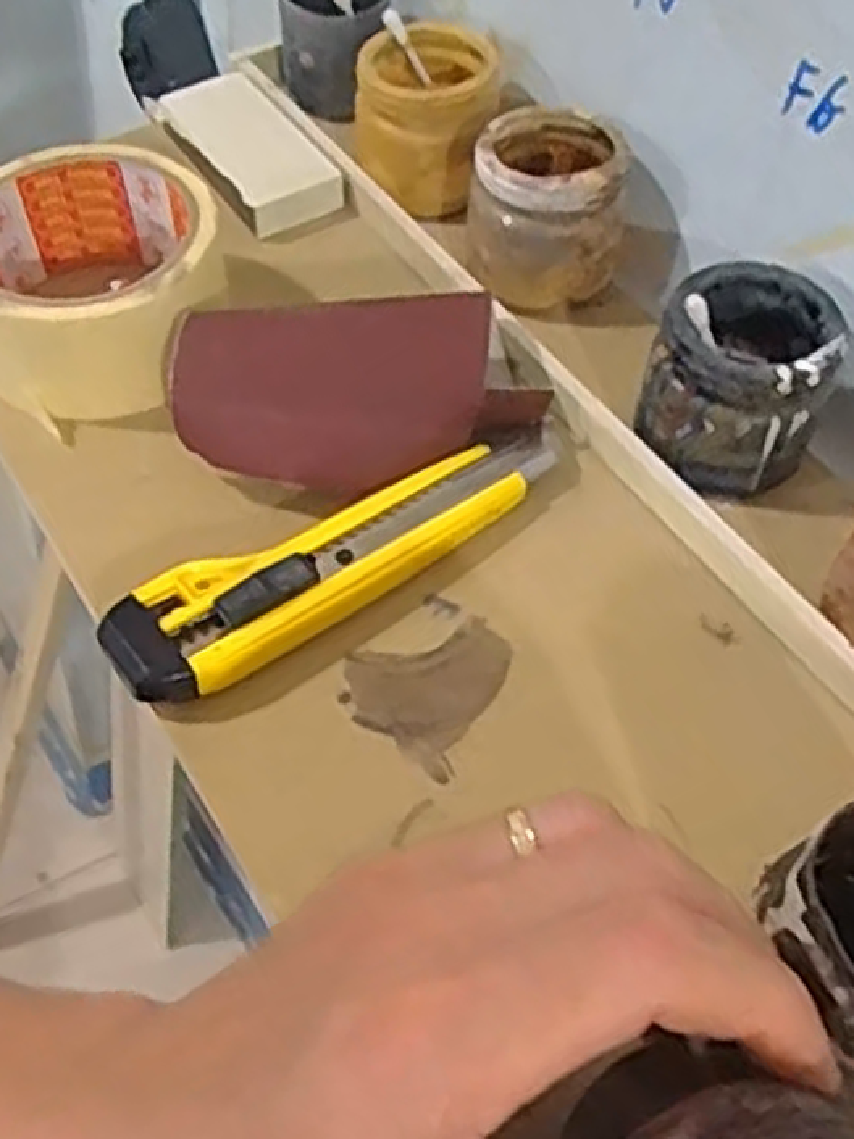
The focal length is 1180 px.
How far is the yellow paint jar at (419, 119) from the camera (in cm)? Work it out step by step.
Edges: (428, 20), (428, 220)
Physical size parallel to the image plane ≈ 8.0 cm
Size in the image = 220 − 20 = 200 px
Depth = focal length × physical size ÷ size in the image = 1180 × 8.0 ÷ 200 = 47.2 cm
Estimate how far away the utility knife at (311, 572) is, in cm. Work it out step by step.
Edges: (116, 673), (560, 450)
Physical size parallel to the image plane ≈ 15.5 cm
Size in the image = √((560 − 116)² + (673 − 450)²) = 497 px
Depth = focal length × physical size ÷ size in the image = 1180 × 15.5 ÷ 497 = 36.8 cm
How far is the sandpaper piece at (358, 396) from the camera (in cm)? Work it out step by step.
Edges: (169, 420), (552, 391)
Physical size parallel to the image plane ≈ 12.8 cm
Size in the image = √((552 − 169)² + (420 − 391)²) = 384 px
Depth = focal length × physical size ÷ size in the image = 1180 × 12.8 ÷ 384 = 39.3 cm
